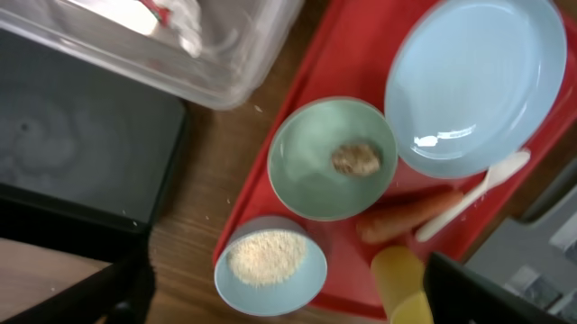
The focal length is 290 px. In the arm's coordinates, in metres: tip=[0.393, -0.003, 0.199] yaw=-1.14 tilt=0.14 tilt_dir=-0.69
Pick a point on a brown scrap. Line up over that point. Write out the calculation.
Brown scrap: at (360, 160)
Spot straight below the gripper: (261, 115)
Offset right in the picture ≈ 0.093 m
Offset up in the picture ≈ -0.038 m
Picture right, in the arm's axes = (cos(yaw), sin(yaw)) = (cos(-1.14), sin(-1.14)) = (0.418, -0.909)
Picture up, in the arm's axes = (-sin(yaw), cos(yaw)) = (0.909, 0.418)
Move = offset right × picture right + offset up × picture up = 0.093 × (0.418, -0.909) + (-0.038) × (0.909, 0.418) = (0.004, -0.100) m
Goal = tip + move = (0.393, -0.003) + (0.004, -0.100) = (0.397, -0.103) m
Distance to move = √(0.004² + (-0.100)²) = 0.100 m
Lined up already (within 0.02 m)? 0.100 ≥ 0.02, so no
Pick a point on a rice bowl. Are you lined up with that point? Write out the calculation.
Rice bowl: at (270, 265)
Spot straight below the gripper: (261, 115)
Offset right in the picture ≈ 0.004 m
Offset up in the picture ≈ -0.177 m
Picture right, in the arm's axes = (cos(yaw), sin(yaw)) = (cos(-1.14), sin(-1.14)) = (0.418, -0.909)
Picture up, in the arm's axes = (-sin(yaw), cos(yaw)) = (0.909, 0.418)
Move = offset right × picture right + offset up × picture up = 0.004 × (0.418, -0.909) + (-0.177) × (0.909, 0.418) = (-0.159, -0.078) m
Goal = tip + move = (0.393, -0.003) + (-0.159, -0.078) = (0.234, -0.081) m
Distance to move = √((-0.159)² + (-0.078)²) = 0.177 m
Lined up (within 0.02 m)? 0.177 ≥ 0.02, so no
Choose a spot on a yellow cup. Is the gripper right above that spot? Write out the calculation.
Yellow cup: at (402, 283)
Spot straight below the gripper: (261, 115)
Offset right in the picture ≈ 0.144 m
Offset up in the picture ≈ -0.173 m
Picture right, in the arm's axes = (cos(yaw), sin(yaw)) = (cos(-1.14), sin(-1.14)) = (0.418, -0.909)
Picture up, in the arm's axes = (-sin(yaw), cos(yaw)) = (0.909, 0.418)
Move = offset right × picture right + offset up × picture up = 0.144 × (0.418, -0.909) + (-0.173) × (0.909, 0.418) = (-0.097, -0.203) m
Goal = tip + move = (0.393, -0.003) + (-0.097, -0.203) = (0.296, -0.206) m
Distance to move = √((-0.097)² + (-0.203)²) = 0.225 m
Lined up (within 0.02 m)? 0.225 ≥ 0.02, so no
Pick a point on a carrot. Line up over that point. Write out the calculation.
Carrot: at (410, 216)
Spot straight below the gripper: (261, 115)
Offset right in the picture ≈ 0.160 m
Offset up in the picture ≈ -0.111 m
Picture right, in the arm's axes = (cos(yaw), sin(yaw)) = (cos(-1.14), sin(-1.14)) = (0.418, -0.909)
Picture up, in the arm's axes = (-sin(yaw), cos(yaw)) = (0.909, 0.418)
Move = offset right × picture right + offset up × picture up = 0.160 × (0.418, -0.909) + (-0.111) × (0.909, 0.418) = (-0.034, -0.192) m
Goal = tip + move = (0.393, -0.003) + (-0.034, -0.192) = (0.359, -0.195) m
Distance to move = √((-0.034)² + (-0.192)²) = 0.195 m
Lined up already (within 0.02 m)? 0.195 ≥ 0.02, so no
